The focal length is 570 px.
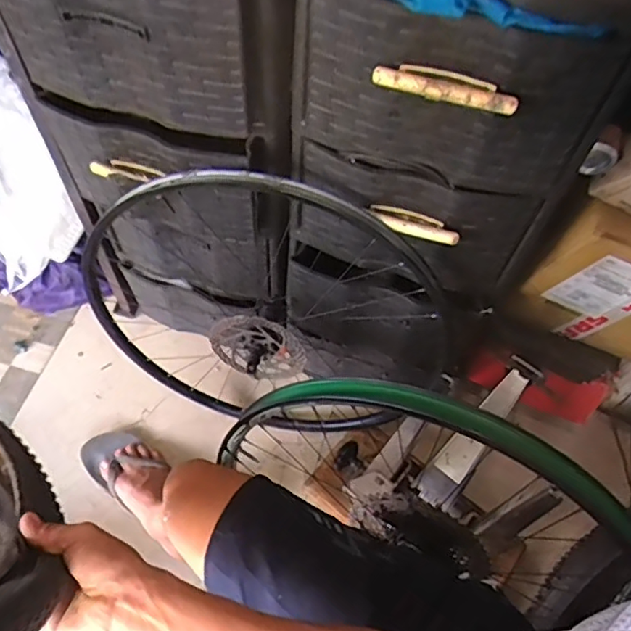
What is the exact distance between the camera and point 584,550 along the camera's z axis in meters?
0.916

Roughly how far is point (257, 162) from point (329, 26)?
228mm

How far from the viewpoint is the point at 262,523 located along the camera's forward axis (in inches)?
22.55

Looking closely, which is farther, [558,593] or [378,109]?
[558,593]

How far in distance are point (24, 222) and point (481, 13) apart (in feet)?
2.748

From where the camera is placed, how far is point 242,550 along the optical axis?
548 mm

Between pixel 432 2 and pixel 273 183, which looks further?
pixel 273 183

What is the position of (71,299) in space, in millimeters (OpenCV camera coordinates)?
(-529, -34, 1227)

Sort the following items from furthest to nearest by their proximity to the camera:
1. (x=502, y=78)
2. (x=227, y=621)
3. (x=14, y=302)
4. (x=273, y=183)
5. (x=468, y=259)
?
1. (x=14, y=302)
2. (x=468, y=259)
3. (x=273, y=183)
4. (x=502, y=78)
5. (x=227, y=621)

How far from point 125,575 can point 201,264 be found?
0.623 meters

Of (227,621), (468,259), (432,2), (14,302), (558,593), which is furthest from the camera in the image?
(14,302)

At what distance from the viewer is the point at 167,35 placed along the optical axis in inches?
22.89

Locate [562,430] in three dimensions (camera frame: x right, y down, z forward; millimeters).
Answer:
(513, 239, 1177)

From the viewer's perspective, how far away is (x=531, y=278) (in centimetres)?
85.3

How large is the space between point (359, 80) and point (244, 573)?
0.502 metres

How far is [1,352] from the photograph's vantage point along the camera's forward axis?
119.9cm

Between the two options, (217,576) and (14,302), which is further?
(14,302)

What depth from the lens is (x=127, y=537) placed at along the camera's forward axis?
1031 millimetres

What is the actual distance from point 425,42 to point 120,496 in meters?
0.884

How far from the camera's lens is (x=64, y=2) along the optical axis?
23.06 inches

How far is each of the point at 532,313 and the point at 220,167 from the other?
1.838ft

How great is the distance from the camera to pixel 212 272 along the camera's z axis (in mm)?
1005

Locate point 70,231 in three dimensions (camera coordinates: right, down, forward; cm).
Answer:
(-44.7, -15.4, 103.5)
